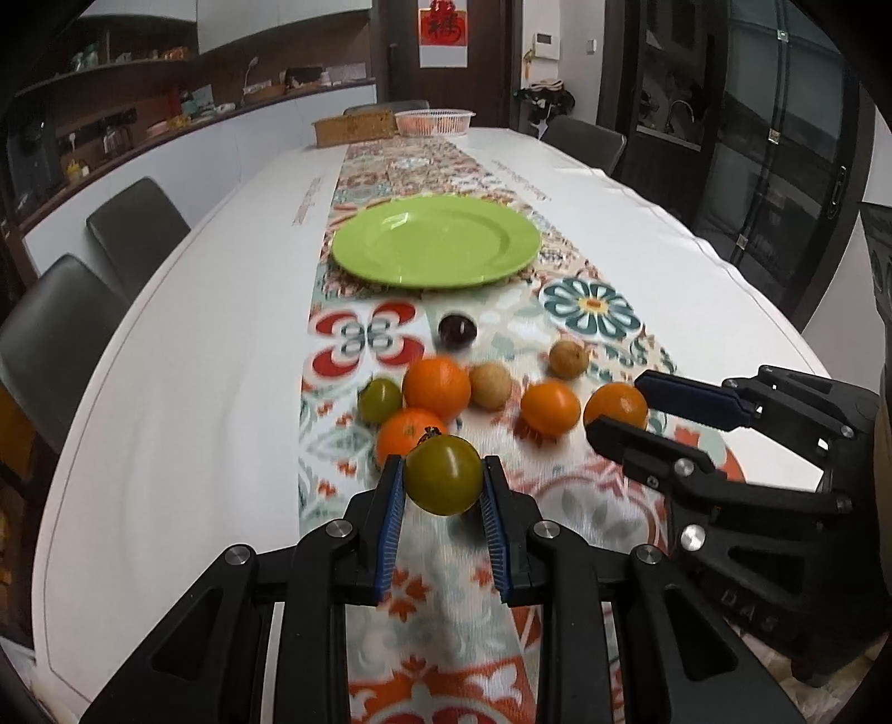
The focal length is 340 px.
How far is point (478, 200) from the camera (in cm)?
39.7
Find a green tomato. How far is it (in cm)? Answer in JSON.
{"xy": [444, 482], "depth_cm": 10.7}
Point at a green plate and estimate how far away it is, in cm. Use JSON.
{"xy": [436, 241], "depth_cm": 35.2}
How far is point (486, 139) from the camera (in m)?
0.848
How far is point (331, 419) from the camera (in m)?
0.210
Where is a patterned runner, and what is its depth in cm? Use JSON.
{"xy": [557, 311], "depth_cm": 27.6}
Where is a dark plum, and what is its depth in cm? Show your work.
Pixel: (457, 331)
Opposite edges: (439, 331), (477, 331)
Apparent size = 477 - 439 = 38 px
Actual size: about 2.7 cm
Depth = focal length * actual size / apparent size = 340 * 2.7 / 38 = 24.2 cm
